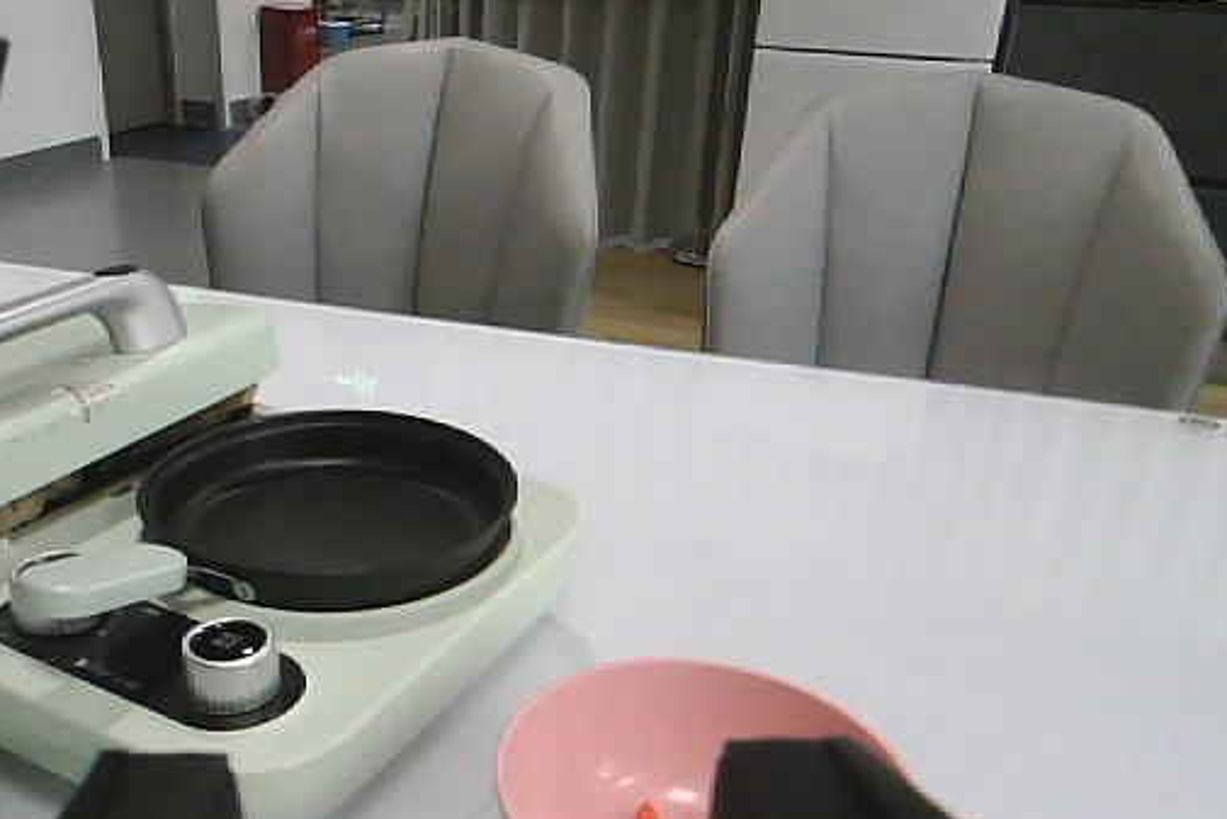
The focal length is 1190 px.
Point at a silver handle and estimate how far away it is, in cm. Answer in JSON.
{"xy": [132, 302], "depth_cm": 53.9}
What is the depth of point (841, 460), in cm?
74.1
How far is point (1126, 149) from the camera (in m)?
1.136
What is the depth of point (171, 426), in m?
0.567
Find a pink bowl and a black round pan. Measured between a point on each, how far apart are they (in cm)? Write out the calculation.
Pink bowl: pixel (623, 735), depth ≈ 42.1 cm
Black round pan: pixel (331, 509), depth ≈ 54.3 cm
Gap across the image ≈ 14.0 cm
Depth gap = 54.3 − 42.1 = 12.2 cm
Distance = √(gap across the image² + depth gap²) = √(14.0² + 12.2²) = 18.6 cm
